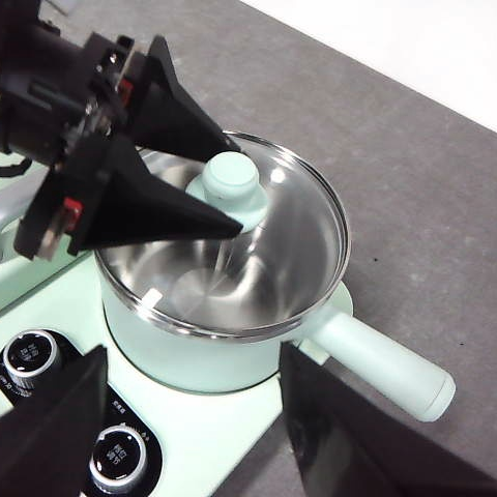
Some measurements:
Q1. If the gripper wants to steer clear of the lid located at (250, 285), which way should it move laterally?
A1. left

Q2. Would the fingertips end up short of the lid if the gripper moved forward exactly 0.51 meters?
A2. nope

